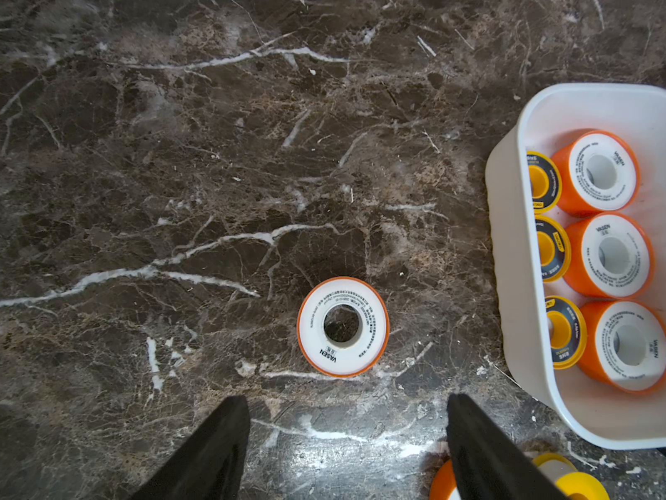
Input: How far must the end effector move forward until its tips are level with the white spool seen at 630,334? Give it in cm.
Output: 11.9 cm
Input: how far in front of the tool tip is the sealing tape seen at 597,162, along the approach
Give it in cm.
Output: 19.8 cm
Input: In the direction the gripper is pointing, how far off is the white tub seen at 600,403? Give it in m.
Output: 0.087 m
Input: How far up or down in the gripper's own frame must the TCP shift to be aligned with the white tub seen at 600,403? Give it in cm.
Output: 11.8 cm down
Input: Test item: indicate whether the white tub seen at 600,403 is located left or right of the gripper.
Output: Right
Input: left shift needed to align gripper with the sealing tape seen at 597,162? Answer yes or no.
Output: No
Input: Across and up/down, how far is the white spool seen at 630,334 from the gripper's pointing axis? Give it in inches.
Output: 9.6 in right and 3.1 in down
